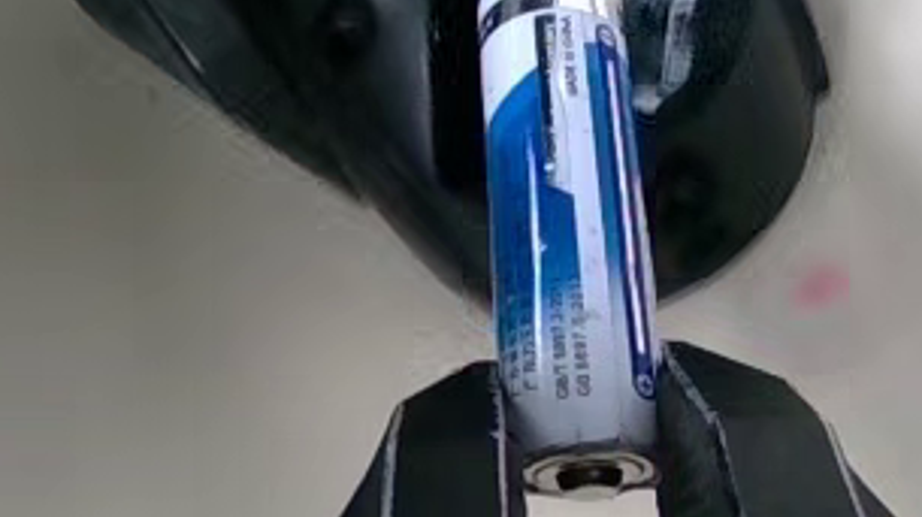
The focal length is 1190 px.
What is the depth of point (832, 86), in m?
0.15
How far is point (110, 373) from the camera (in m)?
0.17
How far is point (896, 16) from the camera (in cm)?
15.4
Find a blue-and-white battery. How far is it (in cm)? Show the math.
Position in the image: (566, 252)
Endpoints: (492, 233), (645, 219)
Apparent span = sqrt((645 - 492)^2 + (233 - 219)^2) = 154 px
Actual span ≈ 1.3 cm
Distance from the camera = focal length * actual span / apparent span = 1190 * 1.3 / 154 = 10.0 cm
